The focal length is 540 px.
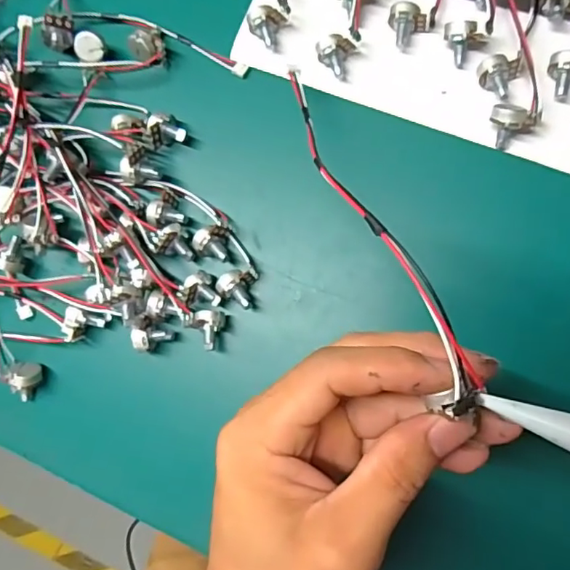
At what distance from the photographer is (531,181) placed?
27.4cm

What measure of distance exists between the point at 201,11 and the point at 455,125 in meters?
0.161

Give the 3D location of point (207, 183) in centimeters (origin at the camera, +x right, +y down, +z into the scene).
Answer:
(-4.4, -5.8, 31.2)

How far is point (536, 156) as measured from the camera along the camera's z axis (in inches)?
10.74

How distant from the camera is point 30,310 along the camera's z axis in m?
0.319

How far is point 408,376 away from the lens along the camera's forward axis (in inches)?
6.60

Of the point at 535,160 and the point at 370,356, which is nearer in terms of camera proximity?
the point at 370,356

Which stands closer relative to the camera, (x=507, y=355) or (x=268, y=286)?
(x=507, y=355)

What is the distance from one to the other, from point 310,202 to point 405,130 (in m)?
0.065

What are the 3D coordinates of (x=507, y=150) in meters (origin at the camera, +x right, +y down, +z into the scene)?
(0.115, -0.069, 0.277)

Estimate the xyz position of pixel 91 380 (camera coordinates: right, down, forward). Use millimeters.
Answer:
(-110, 54, 314)

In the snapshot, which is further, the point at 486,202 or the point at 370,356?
the point at 486,202

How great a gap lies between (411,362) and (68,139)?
0.767 ft

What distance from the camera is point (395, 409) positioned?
0.630 feet

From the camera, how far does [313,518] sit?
16.8 centimetres

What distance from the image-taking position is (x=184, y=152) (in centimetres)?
31.6

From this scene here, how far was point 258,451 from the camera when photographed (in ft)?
0.569

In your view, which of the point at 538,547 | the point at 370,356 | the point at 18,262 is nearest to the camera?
the point at 370,356

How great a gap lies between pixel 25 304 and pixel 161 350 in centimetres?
8.4

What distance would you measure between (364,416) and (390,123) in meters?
0.170

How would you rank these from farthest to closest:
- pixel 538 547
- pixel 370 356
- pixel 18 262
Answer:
pixel 18 262
pixel 538 547
pixel 370 356

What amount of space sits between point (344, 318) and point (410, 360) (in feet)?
0.386

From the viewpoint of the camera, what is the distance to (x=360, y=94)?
0.294m
